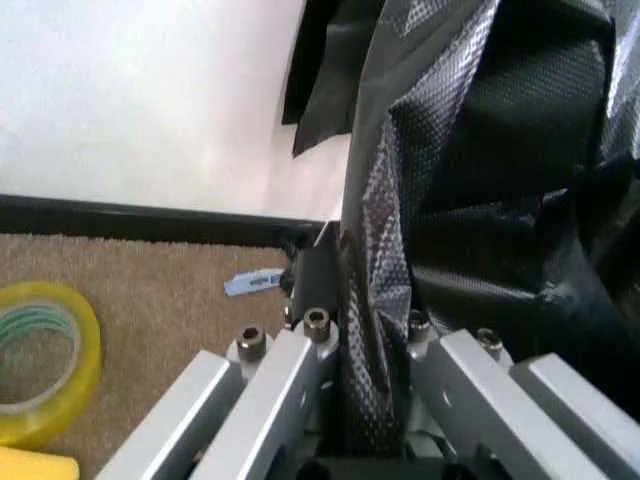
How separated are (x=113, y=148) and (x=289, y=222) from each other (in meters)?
0.256

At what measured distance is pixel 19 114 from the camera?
1.021ft

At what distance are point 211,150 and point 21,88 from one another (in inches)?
6.98

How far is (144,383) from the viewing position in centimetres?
38.9

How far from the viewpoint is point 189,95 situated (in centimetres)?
34.5

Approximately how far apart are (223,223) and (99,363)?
0.202 m

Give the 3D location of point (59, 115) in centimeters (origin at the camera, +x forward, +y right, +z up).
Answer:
(32.2, -26.2, 9.9)

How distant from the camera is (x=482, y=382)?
0.074 metres

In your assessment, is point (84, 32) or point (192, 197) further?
point (192, 197)

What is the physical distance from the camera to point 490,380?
0.242ft

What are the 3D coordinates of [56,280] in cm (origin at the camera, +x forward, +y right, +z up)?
(39.5, -32.5, -3.1)

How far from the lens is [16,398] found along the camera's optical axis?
13.13 inches

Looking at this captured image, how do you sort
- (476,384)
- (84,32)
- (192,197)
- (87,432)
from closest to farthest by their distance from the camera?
(476,384), (84,32), (87,432), (192,197)

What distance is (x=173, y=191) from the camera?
427mm

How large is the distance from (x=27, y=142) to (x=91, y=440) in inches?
9.61

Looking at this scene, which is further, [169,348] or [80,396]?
[169,348]

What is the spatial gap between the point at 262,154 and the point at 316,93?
140 millimetres

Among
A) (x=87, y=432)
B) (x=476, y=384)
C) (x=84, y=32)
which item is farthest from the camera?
(x=87, y=432)

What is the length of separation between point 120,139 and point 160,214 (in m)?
0.101

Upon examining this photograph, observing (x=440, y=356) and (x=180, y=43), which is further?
(x=180, y=43)

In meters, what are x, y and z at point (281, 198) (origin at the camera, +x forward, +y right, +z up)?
(0.492, -0.059, 0.053)

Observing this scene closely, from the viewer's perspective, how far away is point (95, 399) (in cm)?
36.2

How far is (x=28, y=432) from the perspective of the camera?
30.1 cm
